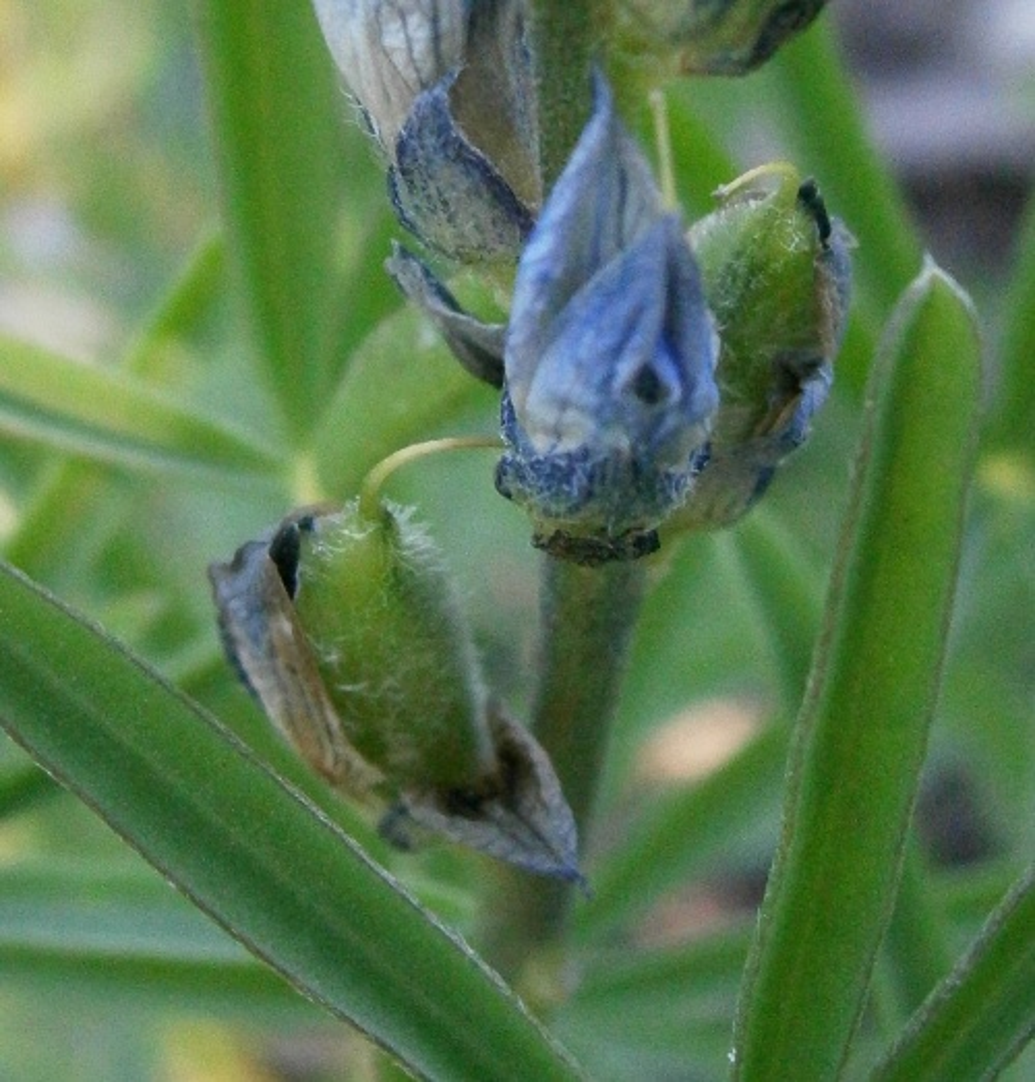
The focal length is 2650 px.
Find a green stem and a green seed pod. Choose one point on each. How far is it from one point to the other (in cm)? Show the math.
Green stem: at (570, 735), depth ~ 7.5 cm
Green seed pod: at (388, 683), depth ~ 7.2 cm
Gap across the image ~ 0.5 cm
Depth gap = 7.5 - 7.2 = 0.3 cm
Distance = sqrt(gap across the image**2 + depth gap**2) = sqrt(0.5**2 + 0.3**2) = 0.6 cm
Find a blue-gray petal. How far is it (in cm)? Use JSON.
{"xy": [578, 234], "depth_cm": 6.1}
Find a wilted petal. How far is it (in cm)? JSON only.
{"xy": [605, 358], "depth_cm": 6.1}
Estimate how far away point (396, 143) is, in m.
0.066
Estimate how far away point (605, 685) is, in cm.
7.4
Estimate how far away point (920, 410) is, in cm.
6.2
